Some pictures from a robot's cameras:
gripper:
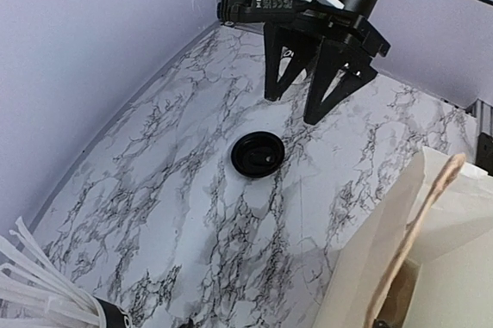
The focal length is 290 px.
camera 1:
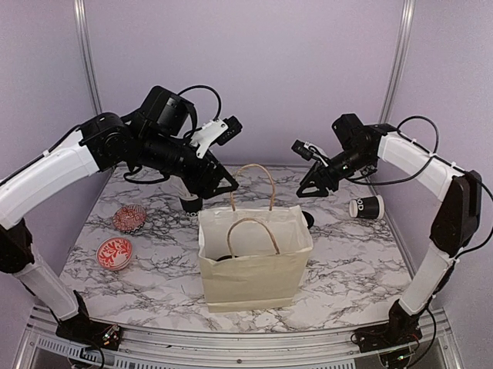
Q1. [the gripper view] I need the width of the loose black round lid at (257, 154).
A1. Around 4 in

